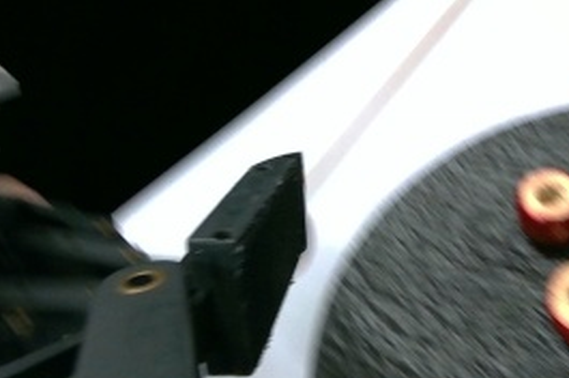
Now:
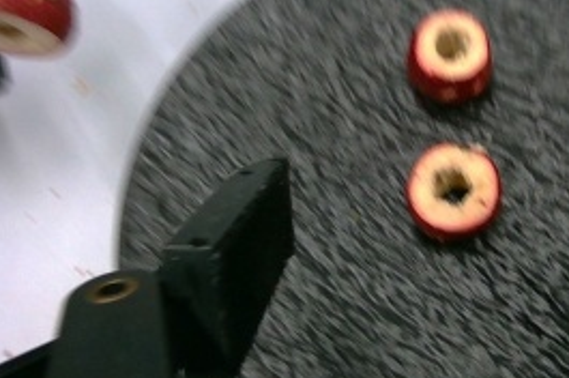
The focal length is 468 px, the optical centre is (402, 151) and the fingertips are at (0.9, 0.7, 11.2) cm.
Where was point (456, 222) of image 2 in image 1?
out of view
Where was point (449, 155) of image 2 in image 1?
out of view
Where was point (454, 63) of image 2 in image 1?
[555, 205]
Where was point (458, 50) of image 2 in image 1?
[556, 196]
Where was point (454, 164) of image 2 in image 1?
out of view
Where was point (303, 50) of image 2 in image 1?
[436, 239]
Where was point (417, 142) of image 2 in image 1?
[542, 276]
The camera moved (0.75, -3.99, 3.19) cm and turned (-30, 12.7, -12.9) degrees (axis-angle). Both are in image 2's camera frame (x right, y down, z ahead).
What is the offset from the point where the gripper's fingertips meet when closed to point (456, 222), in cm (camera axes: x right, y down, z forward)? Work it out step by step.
Match in image 1: out of view, so can't triangulate
Depth ≈ 13.4 cm
Right of the camera = (x - centre x) * depth / focal length = (456 - 402) * 13.4 / 468 = 1.5 cm
Down from the camera = (y - centre y) * depth / focal length = (222 - 151) * 13.4 / 468 = 2.0 cm
From the fingertips = (right, down, depth) - fingertips = (1.5, 2.0, 13.4) - (0.9, 0.7, 11.2) = (0.6, 1.3, 2.2) cm
Would closing now pinch that exact spot? no
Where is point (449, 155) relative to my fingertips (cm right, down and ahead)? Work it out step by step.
Match in image 1: out of view, so can't triangulate
Depth ≈ 14.2 cm
Right of the camera = (x - centre x) * depth / focal length = (449 - 402) * 14.2 / 468 = 1.4 cm
Down from the camera = (y - centre y) * depth / focal length = (155 - 151) * 14.2 / 468 = 0.1 cm
From the fingertips = (right, down, depth) - fingertips = (1.4, 0.1, 14.2) - (0.9, 0.7, 11.2) = (0.5, -0.6, 3.0) cm
Would closing now pinch that exact spot? no
